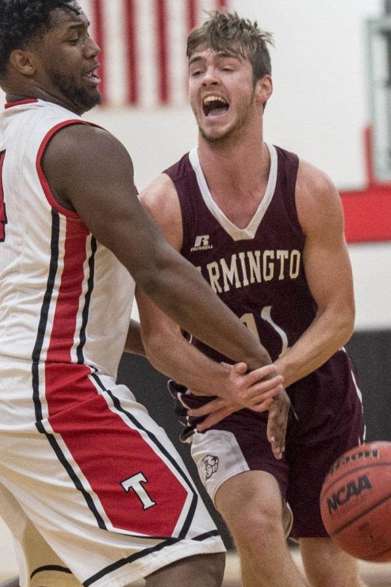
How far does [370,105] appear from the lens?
38.1 feet

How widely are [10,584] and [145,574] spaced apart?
3.70 feet

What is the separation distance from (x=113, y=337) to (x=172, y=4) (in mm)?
6896

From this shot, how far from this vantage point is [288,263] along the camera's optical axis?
6.26 meters

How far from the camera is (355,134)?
38.1ft

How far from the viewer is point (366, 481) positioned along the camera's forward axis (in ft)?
18.1

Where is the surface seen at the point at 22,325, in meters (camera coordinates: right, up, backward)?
(-0.44, -0.08, -4.75)

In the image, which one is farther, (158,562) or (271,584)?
(271,584)

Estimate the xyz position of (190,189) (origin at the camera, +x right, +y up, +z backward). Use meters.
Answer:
(-0.02, 0.35, -6.27)

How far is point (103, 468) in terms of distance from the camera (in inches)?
178

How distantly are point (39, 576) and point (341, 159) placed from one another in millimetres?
6878

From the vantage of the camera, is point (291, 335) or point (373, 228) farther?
point (373, 228)

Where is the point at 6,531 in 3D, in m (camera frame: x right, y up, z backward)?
(-1.13, -1.43, -11.16)

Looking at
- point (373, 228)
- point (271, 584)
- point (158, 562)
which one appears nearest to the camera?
point (158, 562)

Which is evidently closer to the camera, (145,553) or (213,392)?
(145,553)

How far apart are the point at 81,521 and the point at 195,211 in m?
1.90

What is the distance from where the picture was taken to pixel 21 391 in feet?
15.3

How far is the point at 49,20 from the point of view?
4.97 metres

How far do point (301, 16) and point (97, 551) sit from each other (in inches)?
293

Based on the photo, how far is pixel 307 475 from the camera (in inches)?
253

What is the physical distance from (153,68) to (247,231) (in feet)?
18.4

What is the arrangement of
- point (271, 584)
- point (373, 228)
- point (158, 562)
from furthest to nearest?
point (373, 228) > point (271, 584) > point (158, 562)

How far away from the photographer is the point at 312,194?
6.24 metres
